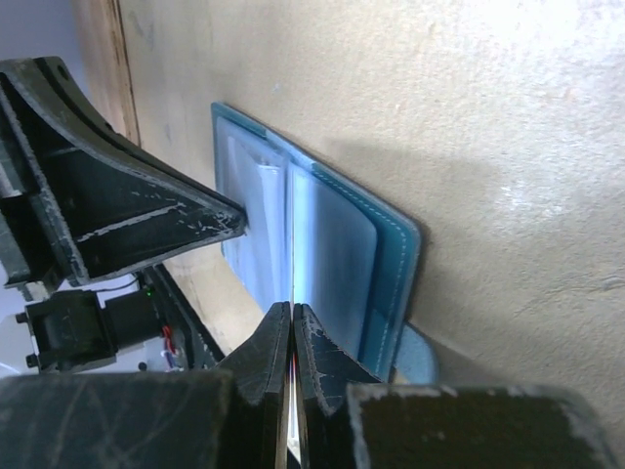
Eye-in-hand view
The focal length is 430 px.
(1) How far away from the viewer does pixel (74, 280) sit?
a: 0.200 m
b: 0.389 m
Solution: a: 0.200 m
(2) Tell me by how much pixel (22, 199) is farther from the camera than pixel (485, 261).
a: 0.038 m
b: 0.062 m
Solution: b: 0.062 m
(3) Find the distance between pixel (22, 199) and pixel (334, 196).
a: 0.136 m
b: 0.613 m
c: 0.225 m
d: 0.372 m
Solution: a: 0.136 m
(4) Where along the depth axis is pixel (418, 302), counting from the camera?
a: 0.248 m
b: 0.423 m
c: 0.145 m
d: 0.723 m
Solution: c: 0.145 m
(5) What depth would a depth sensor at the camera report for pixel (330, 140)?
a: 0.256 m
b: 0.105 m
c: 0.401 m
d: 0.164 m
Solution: d: 0.164 m
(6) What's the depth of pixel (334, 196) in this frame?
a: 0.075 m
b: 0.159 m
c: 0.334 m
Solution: b: 0.159 m
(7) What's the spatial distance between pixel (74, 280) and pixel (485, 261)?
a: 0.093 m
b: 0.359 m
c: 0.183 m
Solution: c: 0.183 m
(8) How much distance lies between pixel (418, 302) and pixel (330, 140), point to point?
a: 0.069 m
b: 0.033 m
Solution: a: 0.069 m
